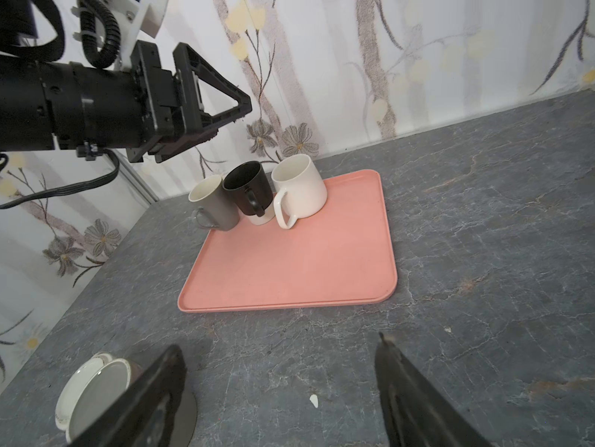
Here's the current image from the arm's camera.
If the white mug at pixel (302, 196) is the target, is a leftward correction in the camera view the wrong move?
Options: no | yes
yes
If a vertical line through the gripper splits the frame and I delete the piece holding the white mug at pixel (302, 196), is it the right or left piece that gets deleted?
Options: right | left
right
